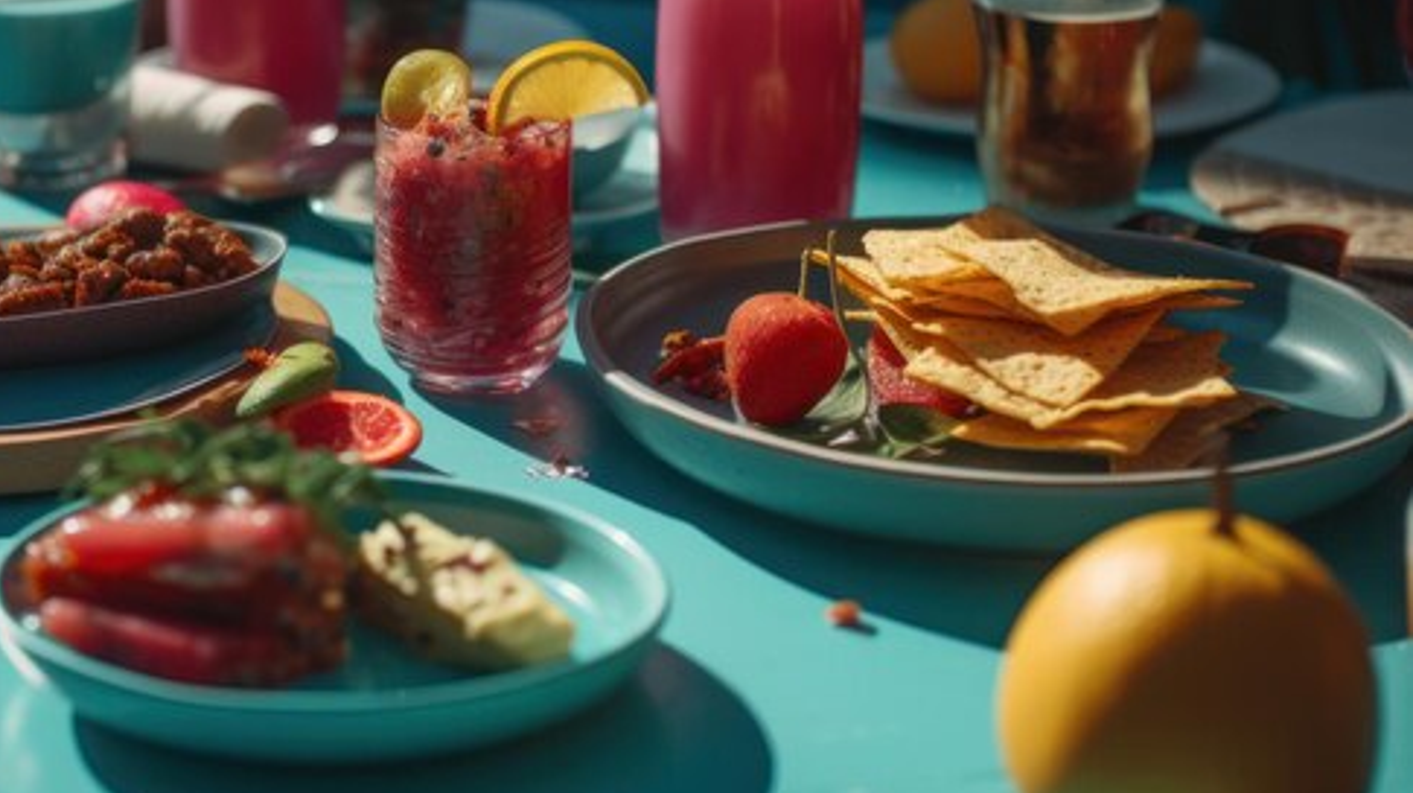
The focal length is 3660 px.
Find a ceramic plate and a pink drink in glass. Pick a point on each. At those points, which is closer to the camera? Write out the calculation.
Ceramic plate: at (380, 663), depth ≈ 108.6 cm
Pink drink in glass: at (756, 56), depth ≈ 143.7 cm
Comparison: 108.6 < 143.7
Answer: ceramic plate
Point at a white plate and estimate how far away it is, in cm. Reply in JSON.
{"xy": [1172, 115], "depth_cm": 162.1}
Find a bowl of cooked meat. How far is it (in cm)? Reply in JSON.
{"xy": [30, 293], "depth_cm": 128.1}
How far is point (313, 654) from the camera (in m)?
1.067
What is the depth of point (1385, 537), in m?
1.188
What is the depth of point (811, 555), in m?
1.188
